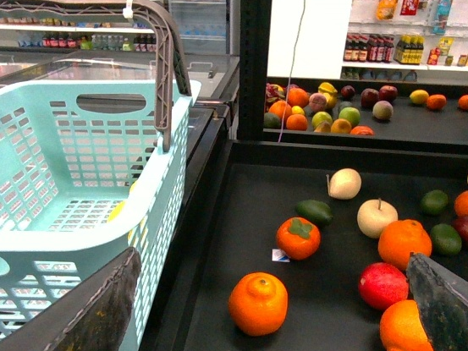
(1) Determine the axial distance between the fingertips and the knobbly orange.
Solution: around 26.6 centimetres
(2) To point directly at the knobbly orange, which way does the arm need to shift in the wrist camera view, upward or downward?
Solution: down
